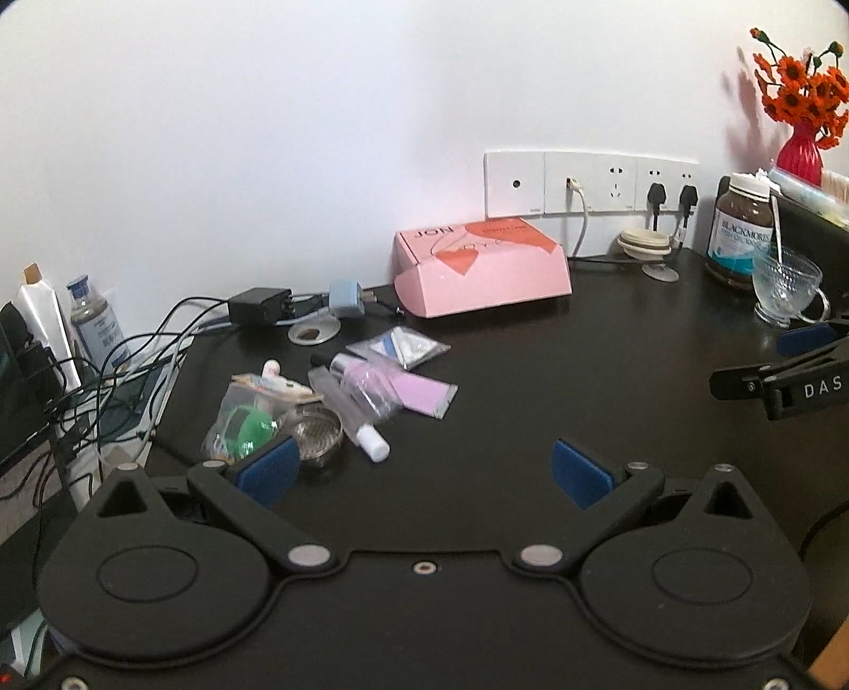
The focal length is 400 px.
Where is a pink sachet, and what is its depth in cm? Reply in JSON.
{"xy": [419, 392], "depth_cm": 31.6}
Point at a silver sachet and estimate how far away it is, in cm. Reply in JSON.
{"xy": [401, 345], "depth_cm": 36.3}
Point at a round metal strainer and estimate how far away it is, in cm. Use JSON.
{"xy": [317, 430], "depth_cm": 27.4}
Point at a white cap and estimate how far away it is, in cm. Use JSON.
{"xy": [374, 444], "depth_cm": 26.1}
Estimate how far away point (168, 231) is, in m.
0.413
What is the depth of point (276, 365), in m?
0.345
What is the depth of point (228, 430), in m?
0.254
